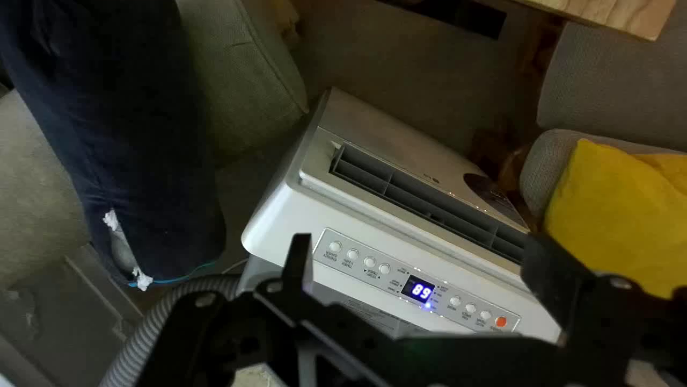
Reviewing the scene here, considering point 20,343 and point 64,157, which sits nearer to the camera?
point 64,157

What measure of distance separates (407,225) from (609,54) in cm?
67.3

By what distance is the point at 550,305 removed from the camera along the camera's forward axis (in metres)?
0.141

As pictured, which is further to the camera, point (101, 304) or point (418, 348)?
point (101, 304)

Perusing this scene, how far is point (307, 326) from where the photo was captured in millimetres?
90

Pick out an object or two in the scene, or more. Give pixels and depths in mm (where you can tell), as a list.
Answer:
- ribbed hose (161,317)
- lit blue display (418,288): 538 mm
- orange-red button (500,322): 561 mm
- white button (334,246): 517 mm

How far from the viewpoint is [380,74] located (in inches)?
47.38

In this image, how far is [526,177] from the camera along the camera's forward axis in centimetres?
91.3

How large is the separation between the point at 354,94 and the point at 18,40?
90.3 centimetres

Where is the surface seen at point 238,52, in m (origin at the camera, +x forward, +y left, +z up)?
(0.557, 0.152, 0.203)

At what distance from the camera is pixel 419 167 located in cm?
72.6

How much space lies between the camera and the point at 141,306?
140.0 cm

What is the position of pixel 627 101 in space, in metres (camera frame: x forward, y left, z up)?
(0.870, -0.620, 0.209)

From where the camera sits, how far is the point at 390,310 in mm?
542

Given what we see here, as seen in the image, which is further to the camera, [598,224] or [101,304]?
[101,304]

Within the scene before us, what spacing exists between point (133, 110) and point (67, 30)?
3.81 inches

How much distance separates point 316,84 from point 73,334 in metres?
1.116

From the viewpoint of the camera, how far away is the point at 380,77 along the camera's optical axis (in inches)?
47.47
